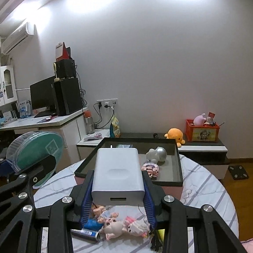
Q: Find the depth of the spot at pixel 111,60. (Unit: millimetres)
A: ~1310 mm
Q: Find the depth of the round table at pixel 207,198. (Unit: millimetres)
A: ~255 mm
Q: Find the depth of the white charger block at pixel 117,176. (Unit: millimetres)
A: ~99 mm
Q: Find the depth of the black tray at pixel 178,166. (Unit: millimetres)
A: ~343 mm
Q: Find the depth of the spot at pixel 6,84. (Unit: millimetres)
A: ~1534 mm
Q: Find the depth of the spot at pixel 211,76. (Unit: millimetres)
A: ~1136 mm
